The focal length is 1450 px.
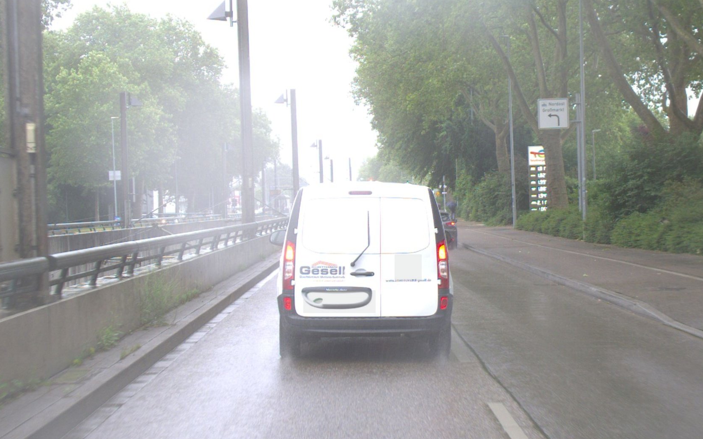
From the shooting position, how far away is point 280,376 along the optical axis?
43.5 ft

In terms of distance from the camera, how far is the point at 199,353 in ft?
50.0

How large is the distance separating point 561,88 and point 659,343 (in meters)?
55.1

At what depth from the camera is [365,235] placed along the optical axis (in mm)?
13625

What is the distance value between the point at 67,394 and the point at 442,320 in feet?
13.0

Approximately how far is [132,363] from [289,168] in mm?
2306

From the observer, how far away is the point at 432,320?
537 inches

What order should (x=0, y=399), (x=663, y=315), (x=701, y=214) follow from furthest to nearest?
(x=701, y=214) > (x=663, y=315) > (x=0, y=399)

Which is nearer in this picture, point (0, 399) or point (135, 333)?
point (0, 399)

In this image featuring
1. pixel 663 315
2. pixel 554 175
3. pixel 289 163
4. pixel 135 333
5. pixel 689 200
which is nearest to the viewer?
pixel 289 163

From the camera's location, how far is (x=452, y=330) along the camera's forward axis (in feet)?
44.6

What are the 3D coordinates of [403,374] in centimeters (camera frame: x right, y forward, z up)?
(49, 1361, -145)

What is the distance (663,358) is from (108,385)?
613 centimetres

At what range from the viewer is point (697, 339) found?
16859 mm

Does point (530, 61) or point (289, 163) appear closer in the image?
point (289, 163)

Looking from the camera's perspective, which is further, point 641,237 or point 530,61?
point 530,61

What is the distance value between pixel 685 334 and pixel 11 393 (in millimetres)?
9925

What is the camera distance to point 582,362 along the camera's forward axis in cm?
1356

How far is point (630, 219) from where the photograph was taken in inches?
1817

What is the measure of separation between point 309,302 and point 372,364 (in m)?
0.83

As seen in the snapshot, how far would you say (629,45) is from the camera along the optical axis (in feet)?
216

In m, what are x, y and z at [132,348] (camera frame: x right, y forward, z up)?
(-2.27, 15.00, -1.33)

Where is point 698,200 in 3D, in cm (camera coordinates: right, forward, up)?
(988, 4109, 55)
